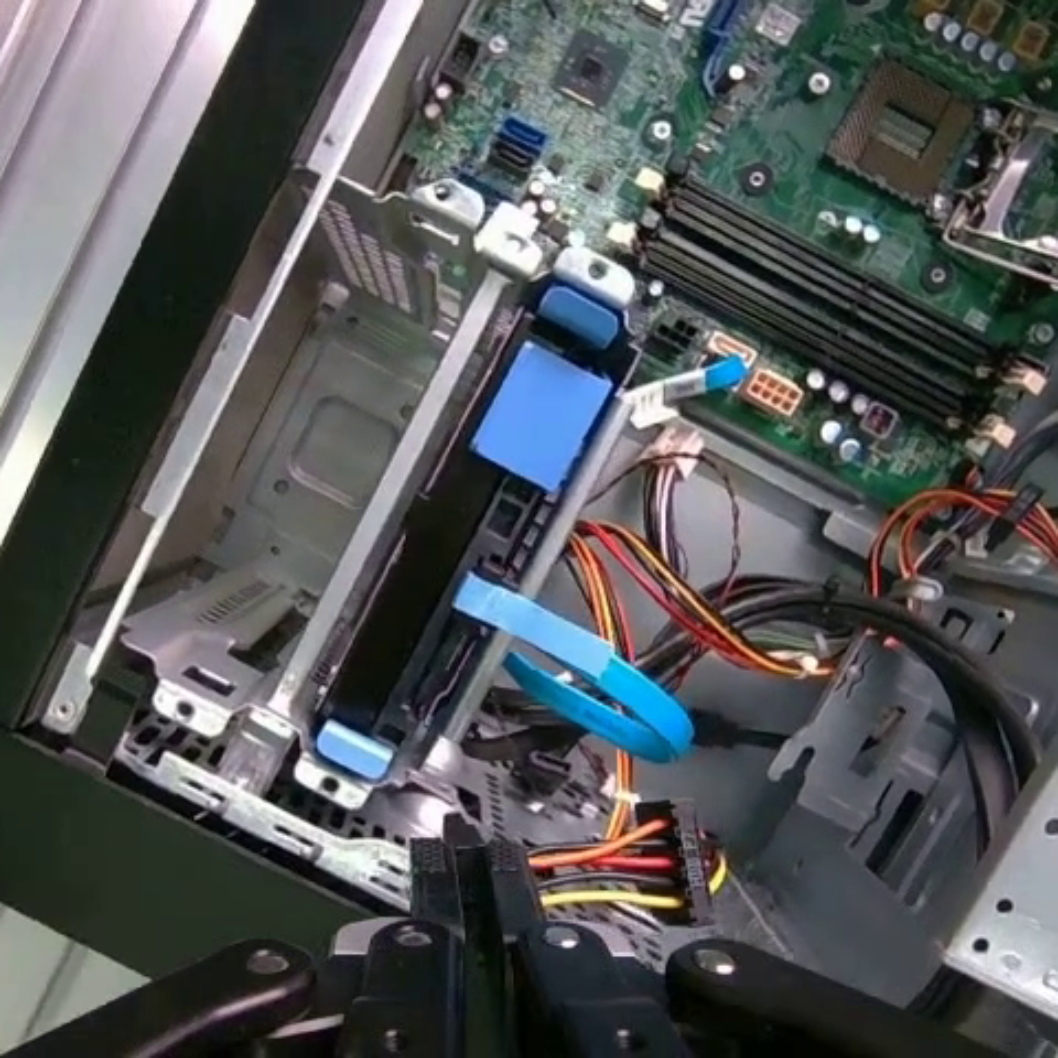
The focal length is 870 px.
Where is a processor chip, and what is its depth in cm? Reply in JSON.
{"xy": [904, 126], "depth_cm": 31.1}
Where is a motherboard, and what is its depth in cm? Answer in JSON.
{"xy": [772, 159], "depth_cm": 31.4}
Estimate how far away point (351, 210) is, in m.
0.21
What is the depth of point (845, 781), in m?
0.29
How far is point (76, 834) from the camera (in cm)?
17.9
